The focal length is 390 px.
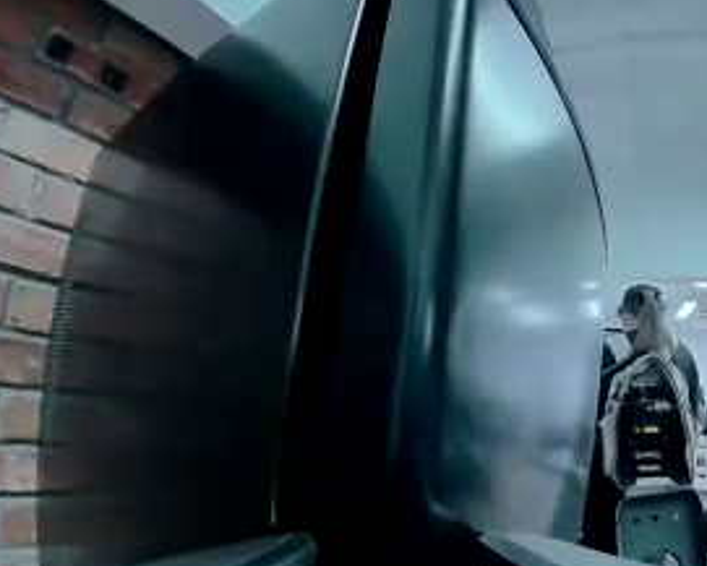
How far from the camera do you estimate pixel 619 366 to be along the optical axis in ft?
3.87

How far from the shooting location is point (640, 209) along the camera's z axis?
2767 millimetres

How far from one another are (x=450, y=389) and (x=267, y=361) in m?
0.05

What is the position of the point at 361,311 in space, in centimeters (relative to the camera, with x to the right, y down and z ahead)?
(0.2, 0.7, 9.6)

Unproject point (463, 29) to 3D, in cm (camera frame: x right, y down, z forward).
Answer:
(3.1, -7.6, 10.6)

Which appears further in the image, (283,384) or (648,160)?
(648,160)

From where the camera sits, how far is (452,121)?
9.9 cm

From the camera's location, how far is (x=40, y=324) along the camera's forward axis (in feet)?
1.23

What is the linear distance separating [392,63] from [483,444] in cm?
11.2

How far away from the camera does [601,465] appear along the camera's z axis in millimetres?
1104

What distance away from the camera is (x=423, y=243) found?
3.64 inches

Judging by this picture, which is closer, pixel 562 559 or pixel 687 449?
pixel 562 559

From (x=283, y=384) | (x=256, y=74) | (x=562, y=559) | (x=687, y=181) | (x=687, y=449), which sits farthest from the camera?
(x=687, y=181)

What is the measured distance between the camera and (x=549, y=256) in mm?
129

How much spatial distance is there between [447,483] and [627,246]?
11.578ft

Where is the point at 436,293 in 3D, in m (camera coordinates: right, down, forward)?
(0.019, 0.002, 0.090)

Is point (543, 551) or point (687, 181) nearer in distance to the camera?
point (543, 551)

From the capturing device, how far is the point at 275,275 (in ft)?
0.36

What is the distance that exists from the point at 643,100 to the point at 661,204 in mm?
947

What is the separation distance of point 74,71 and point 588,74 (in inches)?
107.55

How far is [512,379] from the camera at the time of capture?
0.11 metres

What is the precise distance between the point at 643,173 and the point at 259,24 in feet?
11.99

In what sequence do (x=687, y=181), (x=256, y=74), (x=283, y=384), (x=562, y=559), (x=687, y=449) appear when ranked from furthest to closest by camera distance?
(x=687, y=181)
(x=687, y=449)
(x=256, y=74)
(x=283, y=384)
(x=562, y=559)
